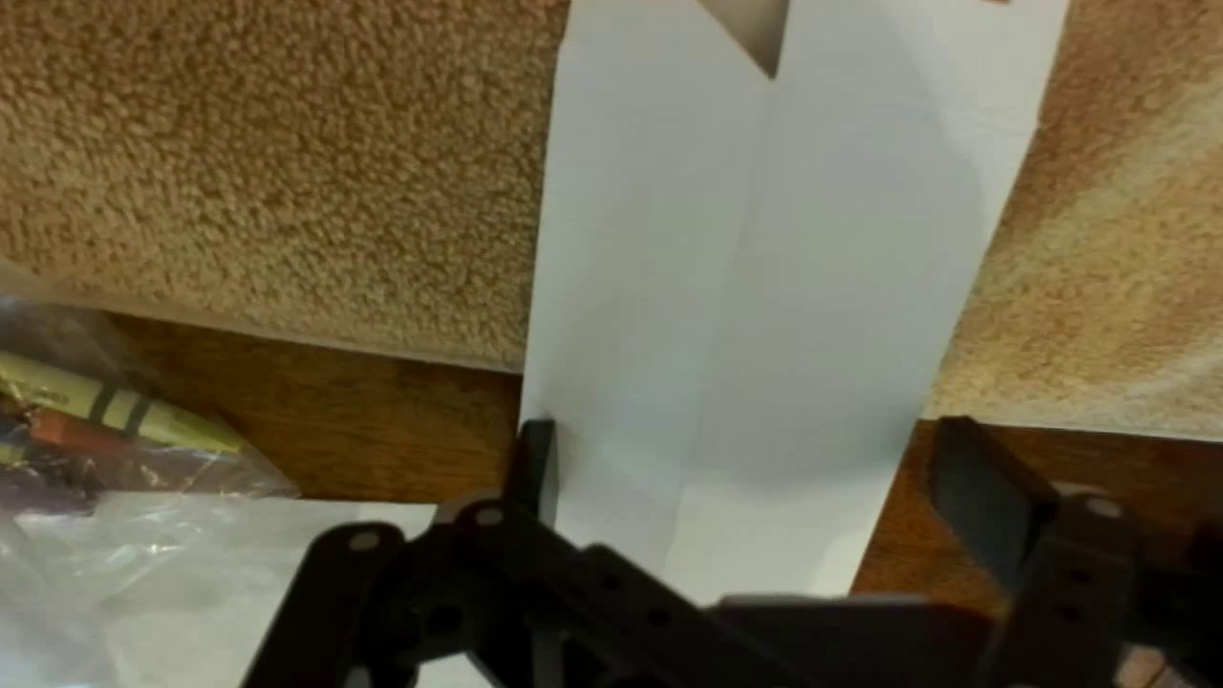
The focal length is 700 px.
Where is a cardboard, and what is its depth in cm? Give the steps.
Pixel: (754, 267)
Edge pixels: (536, 264), (960, 309)
Span in the image = √((960 − 536)² + (309 − 264)²) = 426 px
True span ≈ 9.9 cm
Depth = focal length × true span ÷ span in the image = 700 × 9.9 ÷ 426 = 16.3 cm
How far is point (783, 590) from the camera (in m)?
0.19
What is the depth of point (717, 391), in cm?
16.7
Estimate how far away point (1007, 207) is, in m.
0.17
